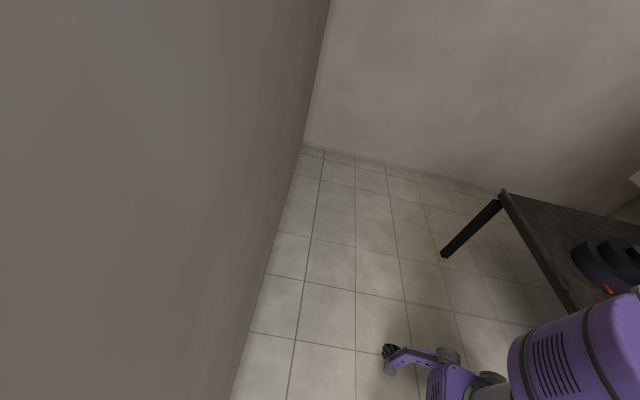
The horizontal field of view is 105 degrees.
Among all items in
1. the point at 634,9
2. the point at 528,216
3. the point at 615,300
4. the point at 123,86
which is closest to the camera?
the point at 123,86

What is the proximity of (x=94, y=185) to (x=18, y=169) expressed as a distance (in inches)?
1.20

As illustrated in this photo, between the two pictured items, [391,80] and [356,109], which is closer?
[391,80]

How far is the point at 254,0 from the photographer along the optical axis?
0.249m

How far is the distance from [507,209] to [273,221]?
47.89 inches

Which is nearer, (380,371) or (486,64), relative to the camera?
(380,371)

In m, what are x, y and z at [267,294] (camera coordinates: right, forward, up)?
(-0.274, 1.295, -0.493)

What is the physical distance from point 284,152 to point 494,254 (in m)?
1.848

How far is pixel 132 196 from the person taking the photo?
0.135 metres

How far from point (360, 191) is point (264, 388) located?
144.3 cm

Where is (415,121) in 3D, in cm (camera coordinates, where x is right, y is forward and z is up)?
(80.1, 208.2, 65.8)

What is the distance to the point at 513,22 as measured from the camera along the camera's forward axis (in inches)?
61.99

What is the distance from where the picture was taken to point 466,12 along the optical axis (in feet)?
5.130

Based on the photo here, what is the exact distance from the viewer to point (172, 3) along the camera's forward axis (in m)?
0.131

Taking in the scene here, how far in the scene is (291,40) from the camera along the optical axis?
1.670 feet

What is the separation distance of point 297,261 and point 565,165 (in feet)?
8.349

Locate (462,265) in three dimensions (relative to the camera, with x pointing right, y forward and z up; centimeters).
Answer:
(99.4, 173.1, -45.7)

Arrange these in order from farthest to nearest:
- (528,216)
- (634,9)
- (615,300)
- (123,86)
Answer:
(634,9), (528,216), (615,300), (123,86)

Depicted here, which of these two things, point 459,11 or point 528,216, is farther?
point 459,11

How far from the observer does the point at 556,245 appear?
1.139m

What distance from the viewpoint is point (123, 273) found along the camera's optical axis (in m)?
0.142

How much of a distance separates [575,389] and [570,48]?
7.040 ft

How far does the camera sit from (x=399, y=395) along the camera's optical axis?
1.112 metres
